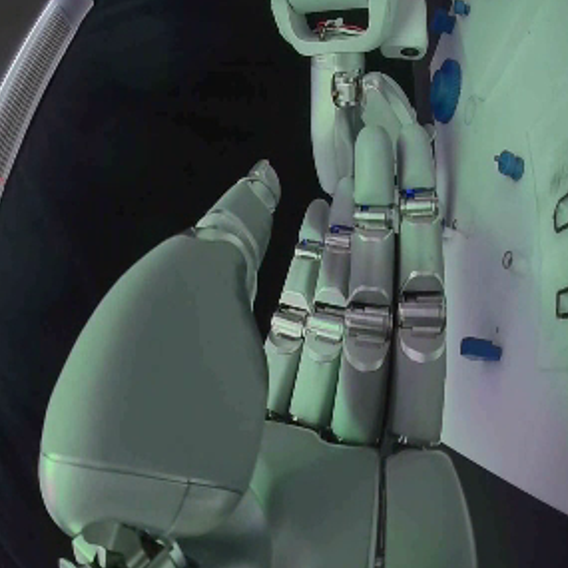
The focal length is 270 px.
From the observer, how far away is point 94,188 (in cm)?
70.5

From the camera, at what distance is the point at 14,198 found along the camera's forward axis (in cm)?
69.3

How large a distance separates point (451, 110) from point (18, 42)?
150.6 centimetres

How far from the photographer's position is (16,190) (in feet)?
2.281

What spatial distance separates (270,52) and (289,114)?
0.694 feet

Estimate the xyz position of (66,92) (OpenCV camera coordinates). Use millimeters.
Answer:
(-836, -612, 725)

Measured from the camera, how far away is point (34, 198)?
27.35 inches

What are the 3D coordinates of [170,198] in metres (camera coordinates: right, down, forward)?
(-0.324, -0.198, 0.713)

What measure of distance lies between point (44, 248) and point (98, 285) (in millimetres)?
282

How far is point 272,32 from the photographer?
764 millimetres

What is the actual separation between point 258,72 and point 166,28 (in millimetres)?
409

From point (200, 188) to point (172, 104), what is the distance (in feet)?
0.884

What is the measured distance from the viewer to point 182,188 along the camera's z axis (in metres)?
0.717

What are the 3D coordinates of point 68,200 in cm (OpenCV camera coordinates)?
(-71.7, -22.3, 69.9)

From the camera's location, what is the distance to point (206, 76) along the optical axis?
747 mm

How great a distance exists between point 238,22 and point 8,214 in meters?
1.084

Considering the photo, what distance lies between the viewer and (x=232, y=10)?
2.522 ft

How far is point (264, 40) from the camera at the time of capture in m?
0.763
